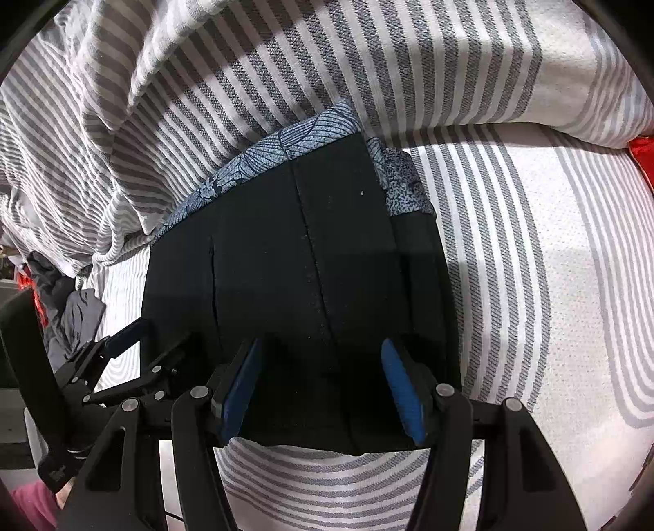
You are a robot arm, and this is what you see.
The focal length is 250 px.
In the real scene, point [267, 418] and point [330, 77] are separated by 205 millimetres, point to point.
The direct distance between point [435, 329] and point [286, 135] works out to 133 millimetres.
Depth-wise, of point [483, 272] and point [435, 329], the nearer is point [435, 329].
Comparing point [330, 77] and point [220, 134], the smaller distance from the camera belongs to point [330, 77].
